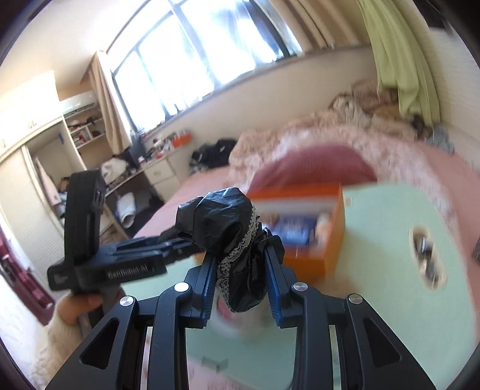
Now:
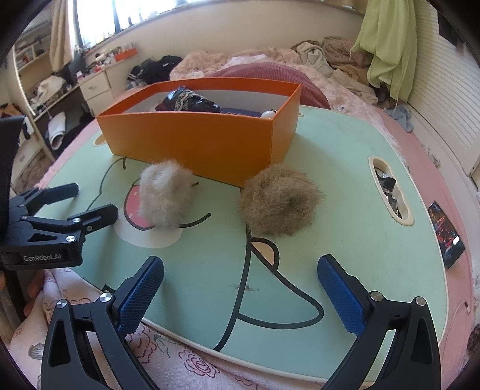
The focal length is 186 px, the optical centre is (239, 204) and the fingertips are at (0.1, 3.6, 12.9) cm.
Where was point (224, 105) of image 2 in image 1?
[284, 214]
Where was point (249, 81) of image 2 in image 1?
[301, 189]
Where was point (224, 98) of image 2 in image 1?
[283, 208]
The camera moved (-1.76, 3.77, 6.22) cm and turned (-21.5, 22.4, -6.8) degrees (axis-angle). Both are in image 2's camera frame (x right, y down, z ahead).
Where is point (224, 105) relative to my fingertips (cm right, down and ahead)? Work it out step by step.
Same point in image 1: (284, 214)
Lens distortion: too large to triangulate
Depth ≈ 23.3 cm
Right of the camera ≈ -2.1 cm
Down from the camera ≈ -13.8 cm
Offset = (right, down, depth) − fingertips = (-2.1, -13.8, 23.3) − (0.1, 3.6, 12.9) = (-2.2, -17.4, 10.4) cm
If I closed now, would that point be between the fingertips? no
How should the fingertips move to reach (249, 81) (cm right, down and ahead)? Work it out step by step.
Same point in image 1: (301, 189)
Lens distortion: too large to triangulate
Depth ≈ 19.8 cm
Right of the camera ≈ 1.3 cm
Down from the camera ≈ -15.6 cm
Offset = (right, down, depth) − fingertips = (1.3, -15.6, 19.8) − (0.1, 3.6, 12.9) = (1.2, -19.2, 6.9) cm
If I closed now, would that point be between the fingertips? no
